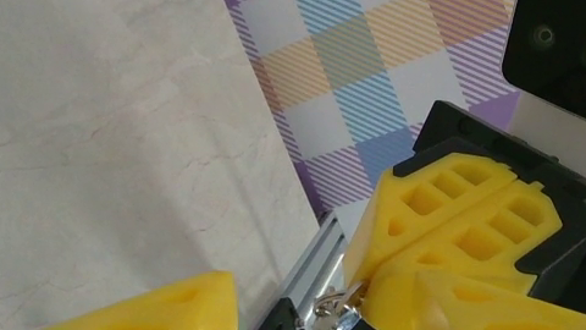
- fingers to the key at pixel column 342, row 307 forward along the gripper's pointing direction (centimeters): 1.5
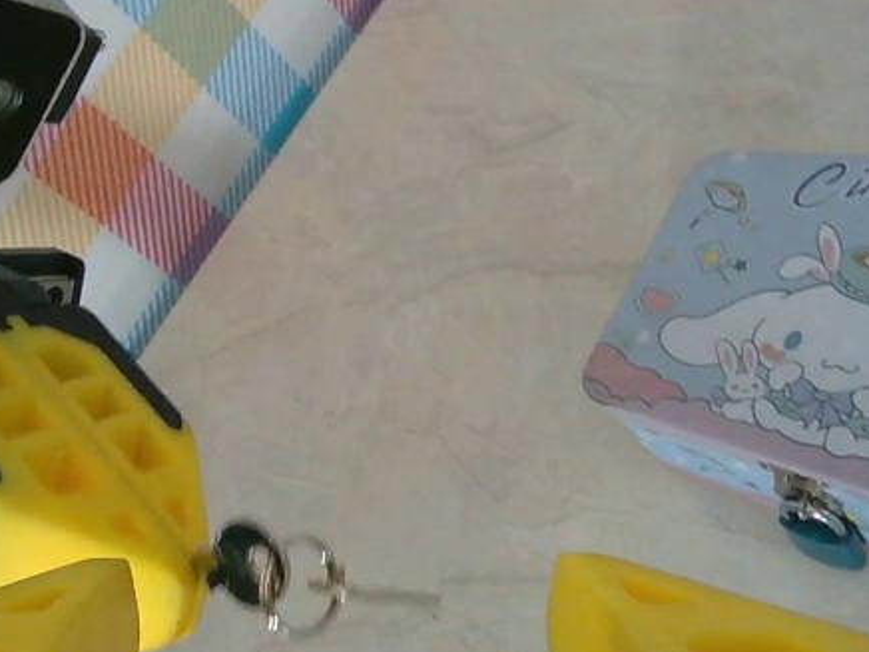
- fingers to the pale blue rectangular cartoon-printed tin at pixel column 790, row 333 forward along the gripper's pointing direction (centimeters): 18.3
